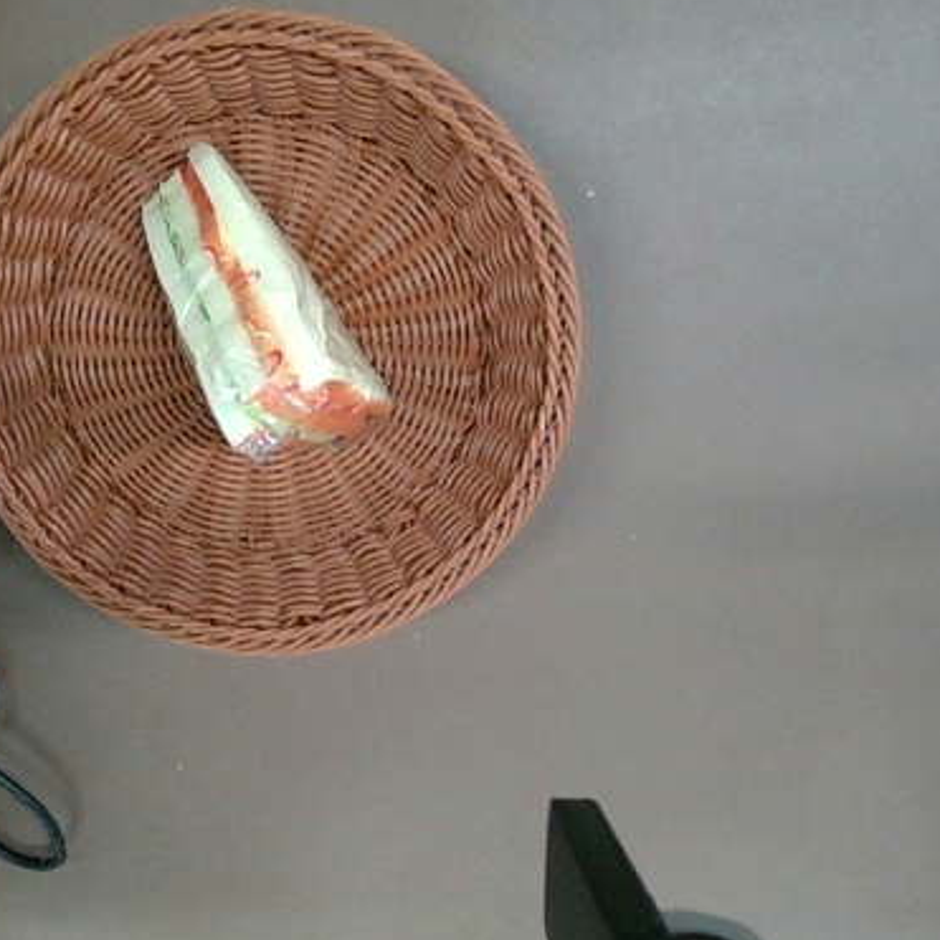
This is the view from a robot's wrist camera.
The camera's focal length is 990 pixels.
What two moves in the plane at right angles to the fingers would put the TCP in line with the basket at x=424, y=221?
(1) left 0.05 m, then up 0.13 m
(2) right 0.05 m, then up 0.13 m
(3) left 0.05 m, then down 0.13 m
(4) right 0.05 m, then down 0.13 m
Answer: 2
How much more forward travel do the fingers need to be level with the basket at x=424, y=221?
(1) 1.13 m
(2) 0.18 m
(3) 0.61 m
(4) 0.33 m
Answer: 4
